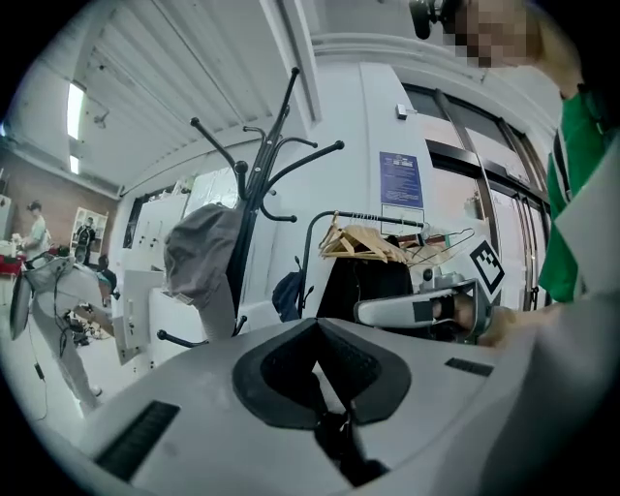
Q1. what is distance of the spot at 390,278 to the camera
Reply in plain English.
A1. The spot at 390,278 appears at a camera distance of 555mm.

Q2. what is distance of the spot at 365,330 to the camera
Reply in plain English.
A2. The spot at 365,330 appears at a camera distance of 81mm.

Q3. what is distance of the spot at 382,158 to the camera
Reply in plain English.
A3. The spot at 382,158 appears at a camera distance of 950mm.

